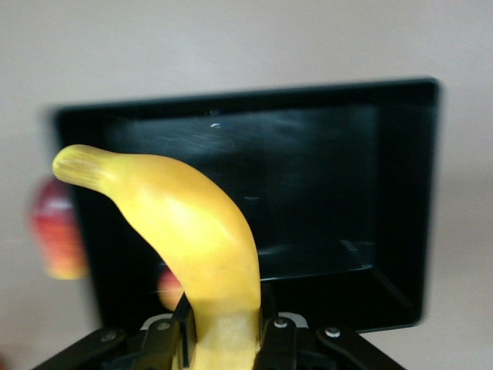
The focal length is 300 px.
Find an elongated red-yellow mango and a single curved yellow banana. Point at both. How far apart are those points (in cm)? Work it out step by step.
Elongated red-yellow mango: at (58, 232), depth ≈ 29.9 cm
Single curved yellow banana: at (193, 255), depth ≈ 12.7 cm
Gap in the image plane ≈ 17.0 cm
Depth gap = 29.9 − 12.7 = 17.2 cm
Distance = √(gap in the image plane² + depth gap²) = √(17.0² + 17.2²) = 24.2 cm
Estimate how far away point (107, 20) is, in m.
0.301
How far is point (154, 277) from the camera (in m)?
0.366
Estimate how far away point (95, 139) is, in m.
0.296
